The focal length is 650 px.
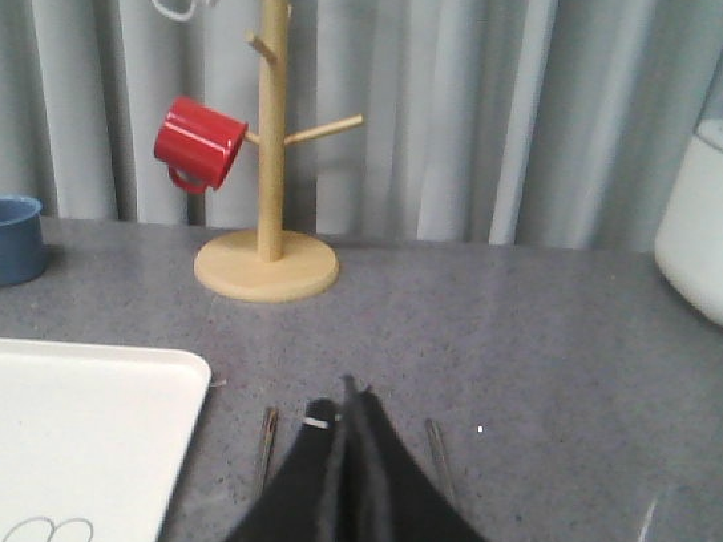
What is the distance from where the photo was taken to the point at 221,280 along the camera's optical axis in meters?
0.63

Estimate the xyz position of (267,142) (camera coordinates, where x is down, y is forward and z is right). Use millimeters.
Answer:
(-121, 613, -88)

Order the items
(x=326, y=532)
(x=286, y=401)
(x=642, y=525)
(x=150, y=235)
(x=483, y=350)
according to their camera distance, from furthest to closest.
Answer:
(x=150, y=235) > (x=483, y=350) > (x=286, y=401) > (x=642, y=525) > (x=326, y=532)

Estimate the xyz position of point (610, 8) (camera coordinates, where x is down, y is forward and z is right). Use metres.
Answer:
(-0.264, 0.675, 0.250)

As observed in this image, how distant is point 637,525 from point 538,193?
0.43 metres

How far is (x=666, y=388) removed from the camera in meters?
0.55

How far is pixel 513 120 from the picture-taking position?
70.9 centimetres

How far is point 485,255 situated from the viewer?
745 millimetres

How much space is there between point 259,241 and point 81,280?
0.18m

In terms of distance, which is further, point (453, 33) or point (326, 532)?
point (453, 33)

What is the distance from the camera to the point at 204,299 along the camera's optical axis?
24.05 inches

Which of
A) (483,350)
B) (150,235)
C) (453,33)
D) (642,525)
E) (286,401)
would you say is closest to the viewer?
(642,525)

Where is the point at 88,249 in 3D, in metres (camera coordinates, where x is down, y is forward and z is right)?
(-0.023, 0.686, -0.290)

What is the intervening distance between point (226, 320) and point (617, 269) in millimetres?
438

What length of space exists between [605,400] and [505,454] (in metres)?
0.12

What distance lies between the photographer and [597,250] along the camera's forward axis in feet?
2.57

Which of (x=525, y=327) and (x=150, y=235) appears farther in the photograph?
(x=150, y=235)

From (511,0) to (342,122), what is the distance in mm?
228

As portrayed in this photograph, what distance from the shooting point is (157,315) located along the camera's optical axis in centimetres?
58.1

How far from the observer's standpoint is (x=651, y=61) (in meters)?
0.70

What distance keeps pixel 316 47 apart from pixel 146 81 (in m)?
0.19

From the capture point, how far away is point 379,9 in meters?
0.68

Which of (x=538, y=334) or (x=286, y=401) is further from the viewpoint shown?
(x=538, y=334)
